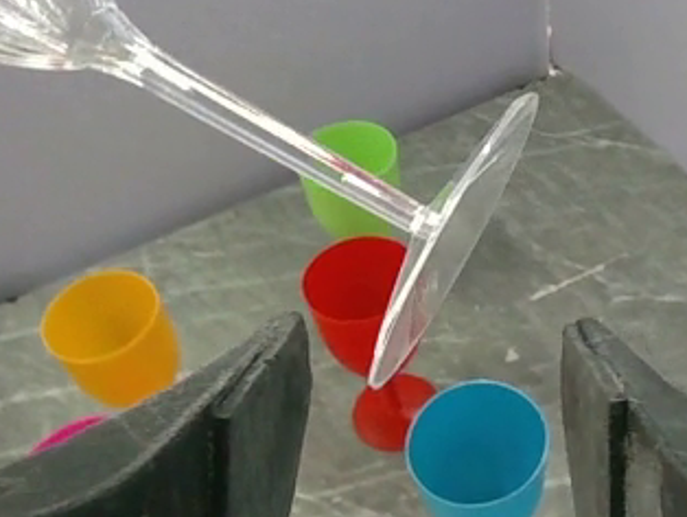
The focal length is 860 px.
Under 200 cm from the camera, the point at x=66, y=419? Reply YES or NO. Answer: YES
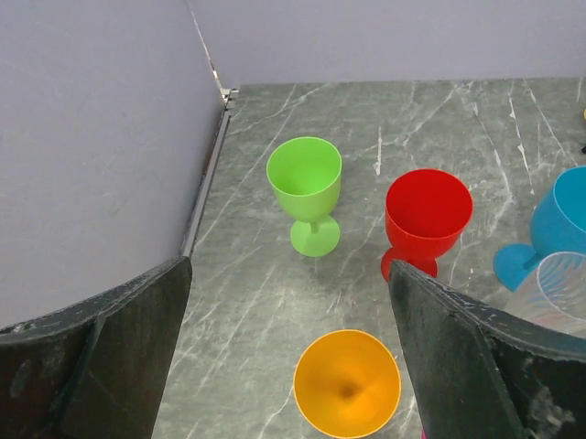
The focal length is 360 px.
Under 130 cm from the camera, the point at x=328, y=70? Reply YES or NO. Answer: YES
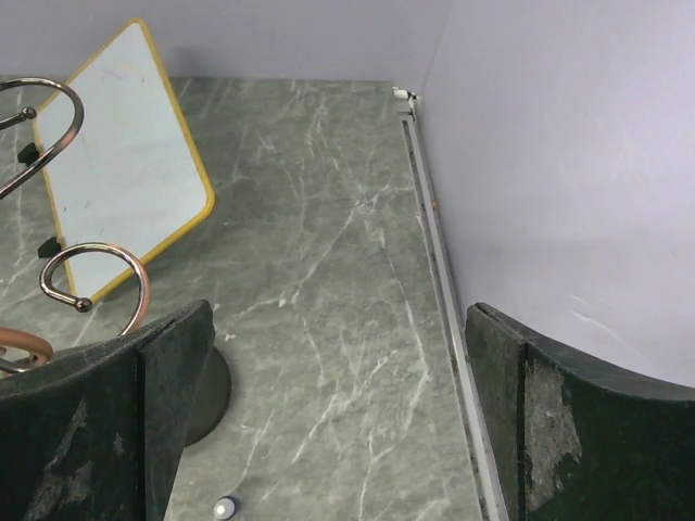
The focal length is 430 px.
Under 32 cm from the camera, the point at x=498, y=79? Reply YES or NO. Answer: NO
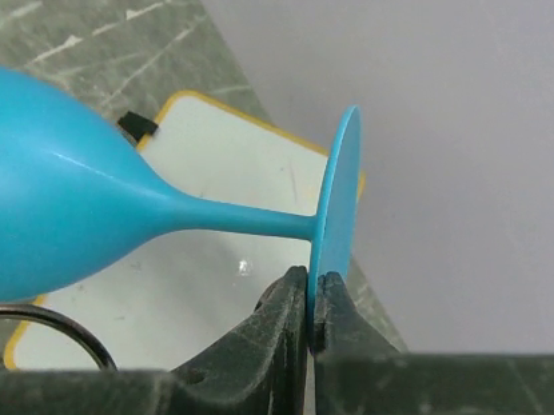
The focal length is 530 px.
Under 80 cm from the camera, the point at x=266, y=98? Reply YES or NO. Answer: YES
